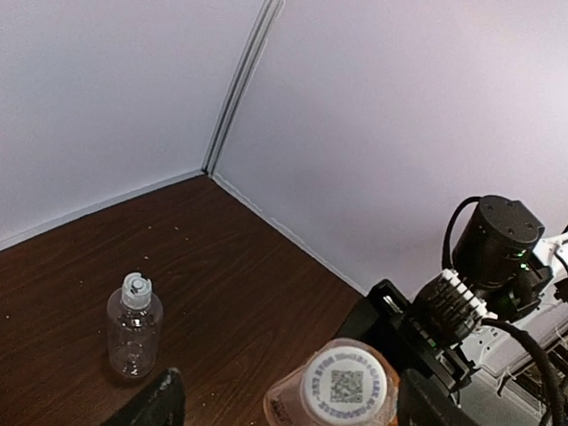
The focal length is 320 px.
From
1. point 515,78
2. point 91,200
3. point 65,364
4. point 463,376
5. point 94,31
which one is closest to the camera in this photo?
point 463,376

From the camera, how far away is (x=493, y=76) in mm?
505

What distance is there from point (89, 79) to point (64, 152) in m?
0.139

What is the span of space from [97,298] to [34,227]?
0.209 meters

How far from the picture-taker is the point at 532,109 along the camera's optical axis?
482 mm

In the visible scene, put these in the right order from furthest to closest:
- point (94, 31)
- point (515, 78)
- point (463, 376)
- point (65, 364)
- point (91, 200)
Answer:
point (91, 200) > point (515, 78) > point (94, 31) > point (65, 364) > point (463, 376)

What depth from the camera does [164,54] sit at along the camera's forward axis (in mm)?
550

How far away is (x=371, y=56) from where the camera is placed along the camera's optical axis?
623 millimetres

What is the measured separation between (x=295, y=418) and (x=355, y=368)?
4.4 centimetres

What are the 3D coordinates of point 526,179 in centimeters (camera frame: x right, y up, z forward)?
(49.2, 7.1, 52.7)

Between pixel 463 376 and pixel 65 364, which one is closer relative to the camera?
pixel 463 376

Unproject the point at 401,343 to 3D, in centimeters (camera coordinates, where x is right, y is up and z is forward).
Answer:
(8.1, -9.0, 20.0)

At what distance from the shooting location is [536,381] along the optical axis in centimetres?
70.2

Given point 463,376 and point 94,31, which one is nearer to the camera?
point 463,376

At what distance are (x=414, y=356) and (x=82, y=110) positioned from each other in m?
0.589

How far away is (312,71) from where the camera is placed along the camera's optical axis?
700mm

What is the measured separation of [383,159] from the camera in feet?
2.231

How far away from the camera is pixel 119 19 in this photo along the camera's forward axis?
16.63 inches

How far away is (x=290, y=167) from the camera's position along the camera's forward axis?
0.805 metres

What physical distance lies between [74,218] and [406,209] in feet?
2.315

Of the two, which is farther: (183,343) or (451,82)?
(451,82)

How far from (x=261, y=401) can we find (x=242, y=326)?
0.141m

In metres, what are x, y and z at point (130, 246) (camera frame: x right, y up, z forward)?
(-0.295, -0.062, 0.569)
